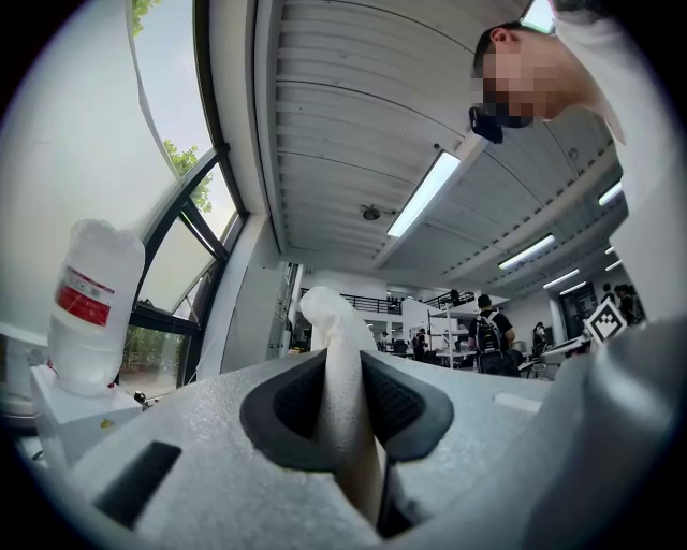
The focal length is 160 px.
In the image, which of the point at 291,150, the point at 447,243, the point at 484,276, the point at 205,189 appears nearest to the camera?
the point at 205,189

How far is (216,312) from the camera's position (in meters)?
1.378

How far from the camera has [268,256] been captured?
2375 mm

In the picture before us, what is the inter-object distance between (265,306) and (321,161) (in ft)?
5.384

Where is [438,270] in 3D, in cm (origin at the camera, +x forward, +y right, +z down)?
(356.3, 225.8, -1.0)

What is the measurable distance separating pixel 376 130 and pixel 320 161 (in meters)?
0.664

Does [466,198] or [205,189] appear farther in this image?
[466,198]

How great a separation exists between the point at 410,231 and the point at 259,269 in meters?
2.023

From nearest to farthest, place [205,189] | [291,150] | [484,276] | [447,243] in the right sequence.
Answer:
[205,189] < [291,150] < [447,243] < [484,276]

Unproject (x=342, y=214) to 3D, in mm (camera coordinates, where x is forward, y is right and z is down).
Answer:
(2283, -17, -820)

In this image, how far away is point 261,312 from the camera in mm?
1496

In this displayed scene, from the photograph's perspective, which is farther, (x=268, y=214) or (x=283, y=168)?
(x=268, y=214)

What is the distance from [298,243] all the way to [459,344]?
415.2cm

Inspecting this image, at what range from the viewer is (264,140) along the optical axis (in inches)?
45.56

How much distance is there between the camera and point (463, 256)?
2917 millimetres

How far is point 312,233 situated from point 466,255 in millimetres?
3079

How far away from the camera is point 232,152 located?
113.3 centimetres

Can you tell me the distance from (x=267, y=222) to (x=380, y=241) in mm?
1850

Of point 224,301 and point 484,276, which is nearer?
point 224,301

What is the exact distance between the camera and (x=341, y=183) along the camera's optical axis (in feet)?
5.912

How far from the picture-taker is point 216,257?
1456 mm

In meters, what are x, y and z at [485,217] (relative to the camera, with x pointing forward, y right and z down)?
(1.919, 2.132, -0.800)

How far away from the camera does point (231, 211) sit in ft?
5.412
